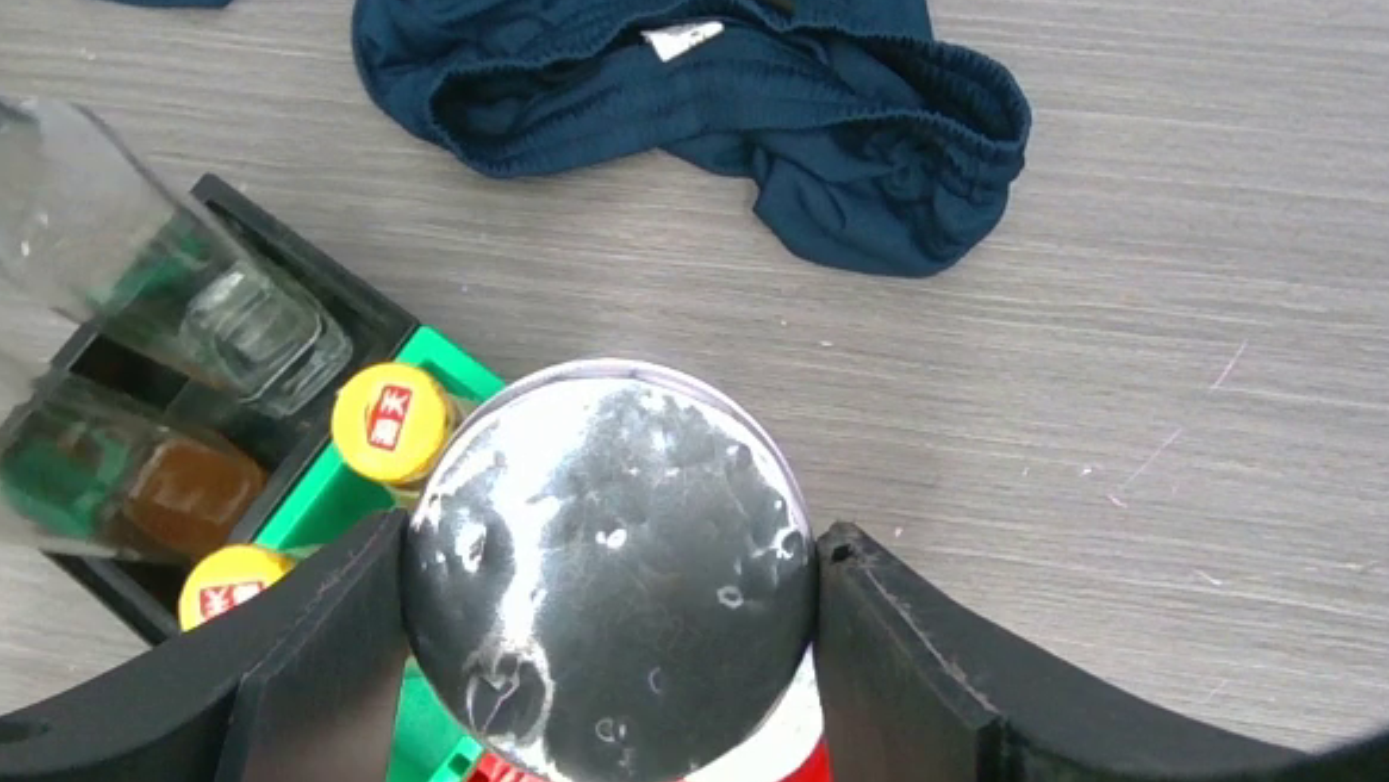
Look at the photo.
Width-wise, the shiny silver lid comes in at 2 inches.
Seen from the camera, the shiny silver lid lies at a depth of 5 inches.
